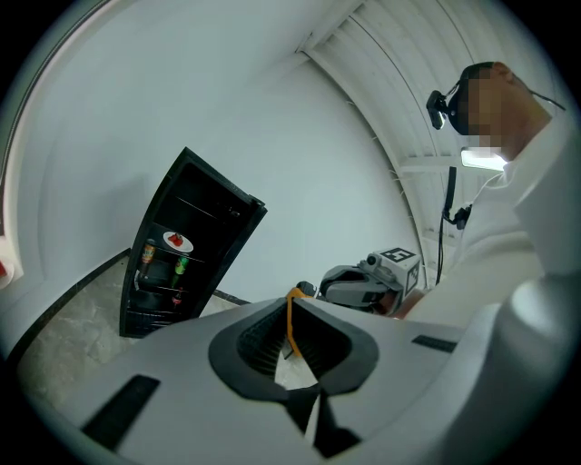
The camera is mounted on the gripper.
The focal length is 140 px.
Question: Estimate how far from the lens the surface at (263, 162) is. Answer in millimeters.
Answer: 1093 mm.

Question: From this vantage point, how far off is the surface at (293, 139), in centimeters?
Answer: 113.1 cm.

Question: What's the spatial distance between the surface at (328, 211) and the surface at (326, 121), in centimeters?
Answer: 98.2 cm.

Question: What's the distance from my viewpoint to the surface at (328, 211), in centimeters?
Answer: 146.0 cm.

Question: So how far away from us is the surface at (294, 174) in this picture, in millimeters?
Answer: 1225 mm.

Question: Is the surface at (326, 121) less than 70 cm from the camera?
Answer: No.

